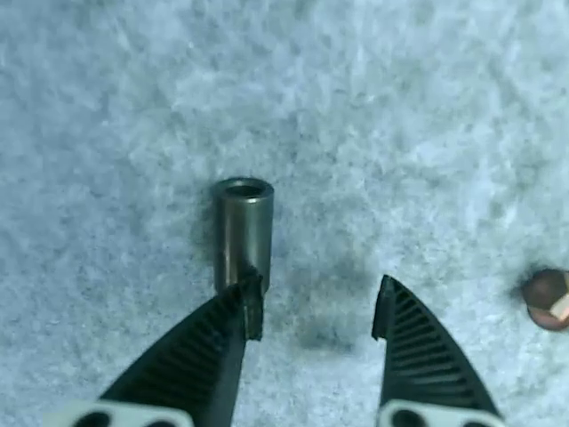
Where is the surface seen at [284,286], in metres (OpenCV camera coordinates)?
(-0.004, 0.025, 0.139)

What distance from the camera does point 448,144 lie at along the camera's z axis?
0.116 meters

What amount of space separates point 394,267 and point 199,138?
7.5 cm

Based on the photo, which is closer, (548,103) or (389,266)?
(548,103)

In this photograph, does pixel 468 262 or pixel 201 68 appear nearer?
pixel 201 68

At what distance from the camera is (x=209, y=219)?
0.427 feet

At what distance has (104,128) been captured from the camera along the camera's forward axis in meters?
0.119

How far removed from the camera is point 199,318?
0.104 metres

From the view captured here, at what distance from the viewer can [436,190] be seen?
12.2 cm

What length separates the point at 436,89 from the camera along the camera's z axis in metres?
0.110

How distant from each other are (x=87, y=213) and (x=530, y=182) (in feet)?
0.453

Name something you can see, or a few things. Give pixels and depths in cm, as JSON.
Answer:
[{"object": "copper-coloured bolt", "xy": [547, 298], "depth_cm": 12.4}, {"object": "dark sleeve", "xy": [243, 231], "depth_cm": 11.6}]

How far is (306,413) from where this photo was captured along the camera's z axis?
165 millimetres

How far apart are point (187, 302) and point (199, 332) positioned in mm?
48

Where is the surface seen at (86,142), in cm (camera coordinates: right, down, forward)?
(-6.2, -2.1, 12.1)

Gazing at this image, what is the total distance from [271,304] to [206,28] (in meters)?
0.090

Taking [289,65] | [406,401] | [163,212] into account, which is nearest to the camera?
[406,401]

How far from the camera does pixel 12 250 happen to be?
0.456 ft
